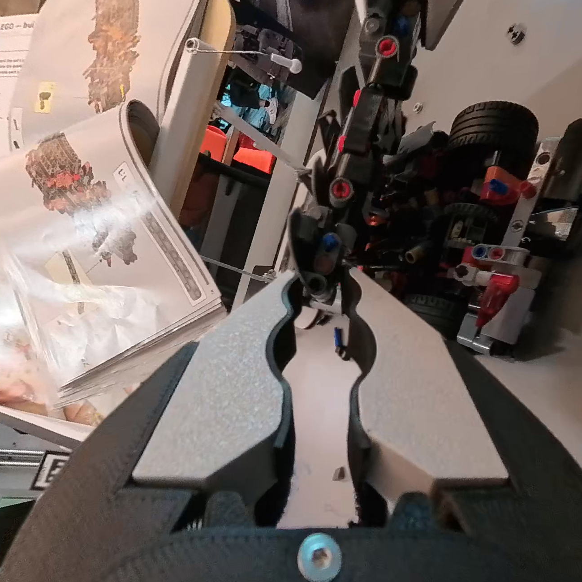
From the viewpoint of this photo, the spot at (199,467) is 65 mm away.
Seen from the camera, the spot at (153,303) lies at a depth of 294 mm.
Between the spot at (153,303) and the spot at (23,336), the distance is 174 mm.
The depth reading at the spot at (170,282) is 284 mm.
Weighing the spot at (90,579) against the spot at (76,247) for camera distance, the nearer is the spot at (90,579).
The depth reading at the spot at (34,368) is 372 mm.
